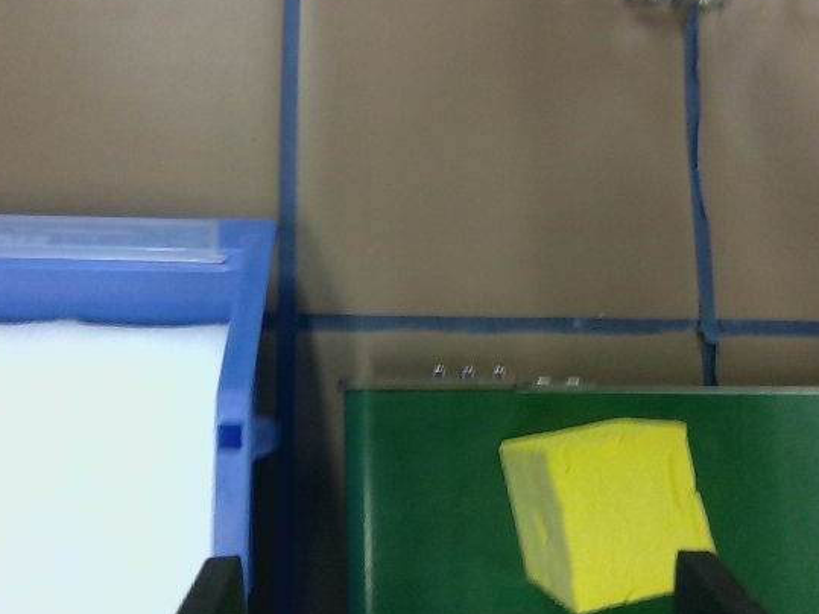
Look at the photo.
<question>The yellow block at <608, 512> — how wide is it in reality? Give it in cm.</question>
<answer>~7.9cm</answer>
